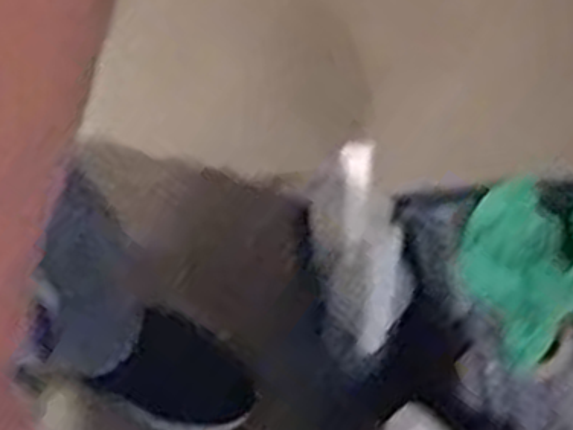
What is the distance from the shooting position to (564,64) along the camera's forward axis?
1218mm

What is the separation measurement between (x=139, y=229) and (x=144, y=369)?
121 millimetres

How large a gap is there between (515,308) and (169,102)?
48.5cm

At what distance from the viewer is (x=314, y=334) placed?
0.972 meters

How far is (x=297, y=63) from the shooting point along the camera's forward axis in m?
1.281

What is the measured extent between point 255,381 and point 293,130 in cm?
38.0

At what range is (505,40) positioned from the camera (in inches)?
48.78

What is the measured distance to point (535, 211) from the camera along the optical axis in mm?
980

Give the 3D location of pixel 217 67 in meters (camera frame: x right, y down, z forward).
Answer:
(-0.076, -0.161, 1.288)

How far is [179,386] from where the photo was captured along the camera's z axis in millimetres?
980

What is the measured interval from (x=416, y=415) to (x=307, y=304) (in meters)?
0.226

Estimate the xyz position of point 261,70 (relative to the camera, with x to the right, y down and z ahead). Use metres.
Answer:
(-0.027, -0.157, 1.284)

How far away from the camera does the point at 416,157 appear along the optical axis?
125.1cm

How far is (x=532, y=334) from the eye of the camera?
987 mm

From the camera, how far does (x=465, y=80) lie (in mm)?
1249

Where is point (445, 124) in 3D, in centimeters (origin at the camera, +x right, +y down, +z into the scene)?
(17.1, -9.6, 124.6)
